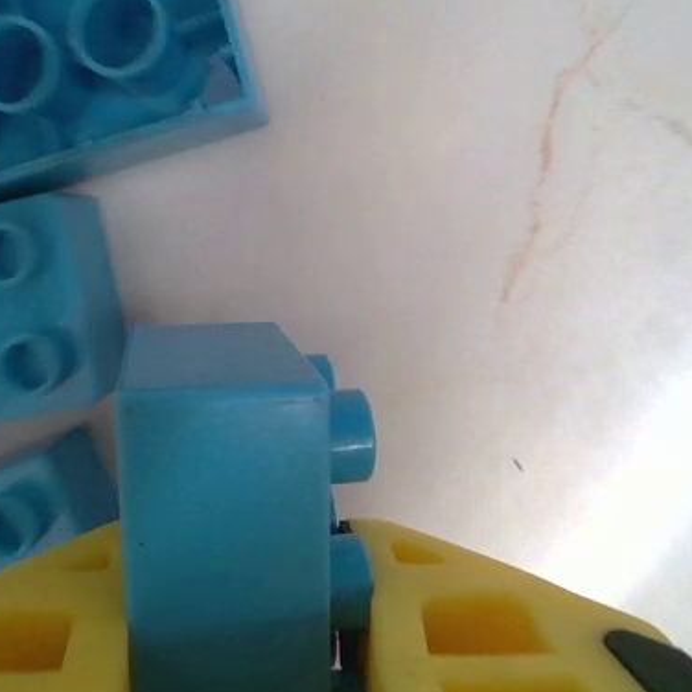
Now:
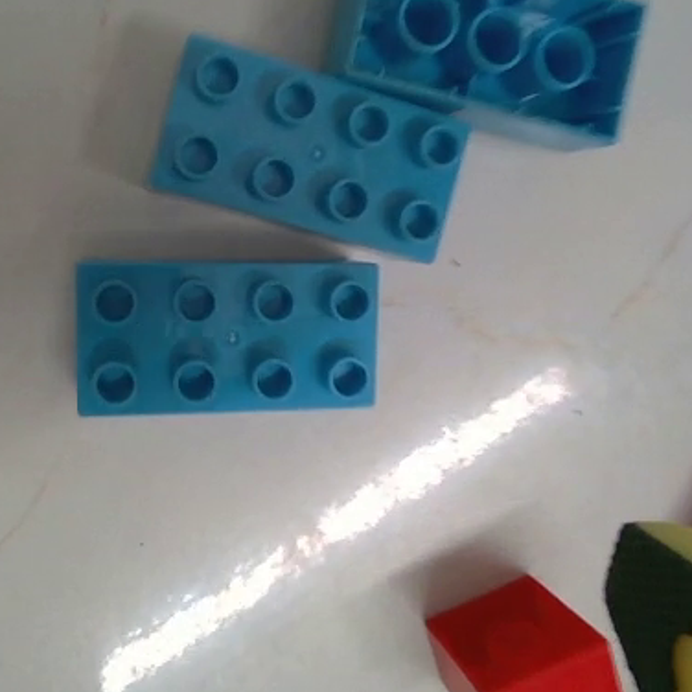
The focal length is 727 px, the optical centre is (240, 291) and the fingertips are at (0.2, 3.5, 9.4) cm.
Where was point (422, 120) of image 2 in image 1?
out of view
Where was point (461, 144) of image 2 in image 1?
[20, 239]
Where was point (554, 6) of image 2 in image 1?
out of view
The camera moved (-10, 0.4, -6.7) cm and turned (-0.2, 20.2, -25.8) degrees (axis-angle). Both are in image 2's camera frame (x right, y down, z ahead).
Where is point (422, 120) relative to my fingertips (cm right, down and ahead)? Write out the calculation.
In image 1: out of view, so can't triangulate
Depth ≈ 15.1 cm
Right of the camera = (x − centre x) × depth / focal length = (422 − 240) × 15.1 / 727 = 3.8 cm
Down from the camera = (y − centre y) × depth / focal length = (120 − 291) × 15.1 / 727 = -3.6 cm
From the fingertips = (right, down, depth) − fingertips = (3.8, -3.6, 15.1) − (0.2, 3.5, 9.4) = (3.6, -7.1, 5.7) cm
Between the fingers? no
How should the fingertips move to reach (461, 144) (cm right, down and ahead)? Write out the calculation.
In image 1: (20, 239)
Lens distortion: small
Corrected for the turn = (20, 239) rotated by (0.2, -20.2, 25.8) degrees = (-240, 55)
Shift in x = -240 − 461 = -701 px
Pixels from centre = -240 − 240 = -480 px
Depth = (focal length × move right − pixels from centre × move ahead) / shift = (727 × (-10) − (-480) × (-6.7)) / (-701) = (-7270 − 3216) / (-701) = -10486 / (-701) = 15.0 cm
Right of the camera = (x − centre x) × depth / focal length = (461 − 240) × 15.0 / 727 = 4.6 cm
Down from the camera = (y − centre y) × depth / focal length = (144 − 291) × 15.0 / 727 = -3.0 cm
From the fingertips = (right, down, depth) − fingertips = (4.6, -3.0, 15.0) − (0.2, 3.5, 9.4) = (4.4, -6.5, 5.6) cm
Between the fingers? no
